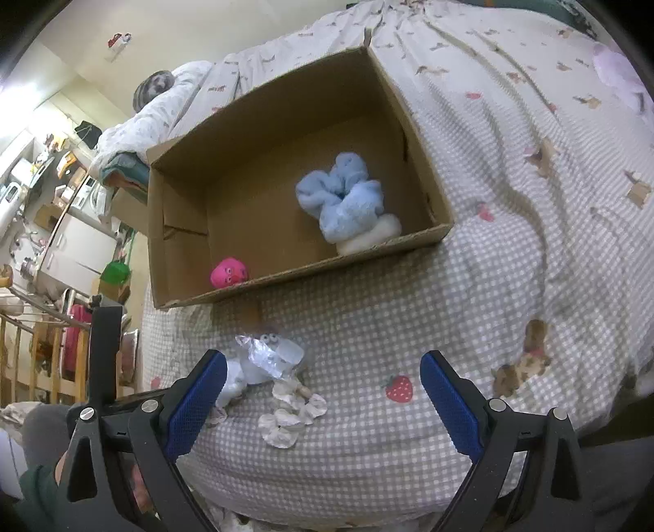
Q1. what depth is the surface at (350, 341) at
Report lengths in inches. No need to be exact. Leave out the unit.
A1. 8

Q2. Estimate the camera's range to the surface at (441, 258). Report lengths in inches. No need to be exact. Leave out the unit.
A2. 7

Q3. please estimate depth for the surface at (156, 185)
Report lengths in inches. No need to be exact. Leave out the unit.
A3. 9

